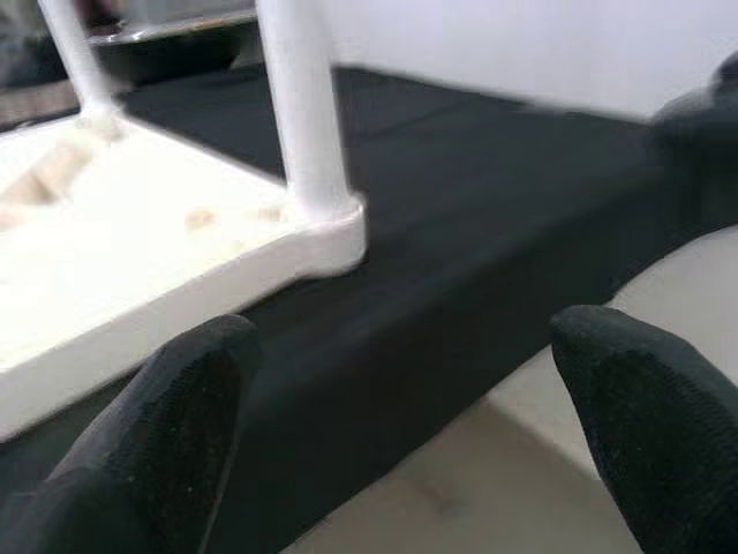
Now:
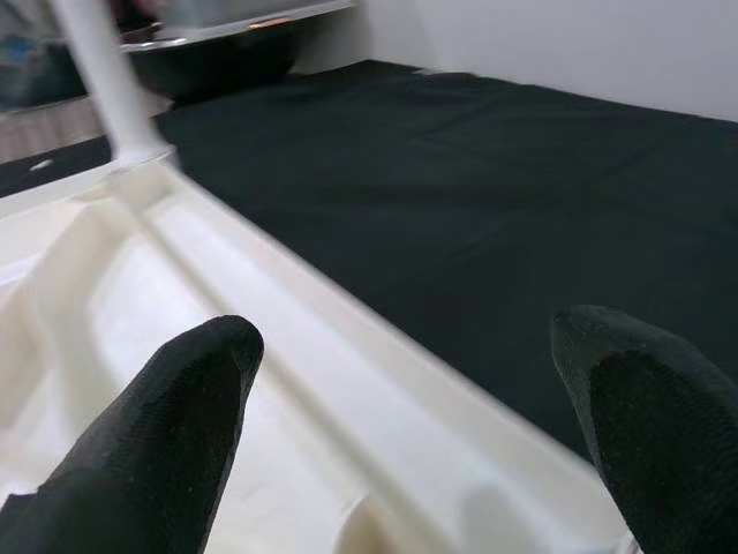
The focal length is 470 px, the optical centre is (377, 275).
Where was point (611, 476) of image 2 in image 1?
on the gripper
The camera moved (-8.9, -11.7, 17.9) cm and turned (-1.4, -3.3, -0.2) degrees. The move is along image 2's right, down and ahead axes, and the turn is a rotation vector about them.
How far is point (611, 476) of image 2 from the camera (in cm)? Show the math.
Same point in image 1: it moves with the camera, so can't triangulate
Estimated depth ≈ 8.4 cm
